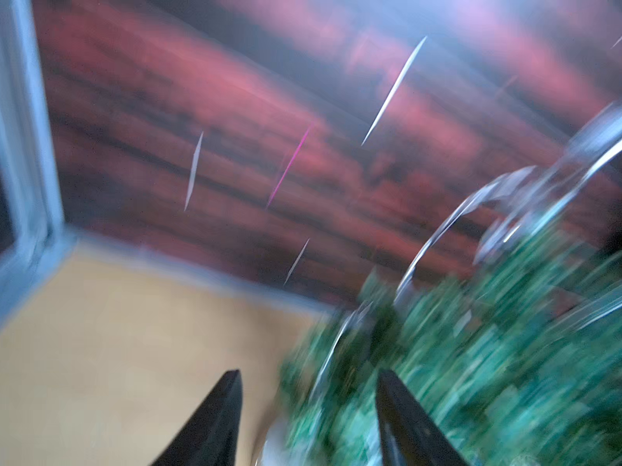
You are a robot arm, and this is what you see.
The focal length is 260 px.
The camera depth at the spot at pixel [28, 186] is 40.5 centimeters.
From the lens, the spot at pixel [69, 64] is about 31.5 centimeters away.
From where the picture was taken, the spot at pixel [307, 305] is about 61.9 centimeters away.
The image puts the spot at pixel [510, 118] at a depth of 38.2 centimeters.
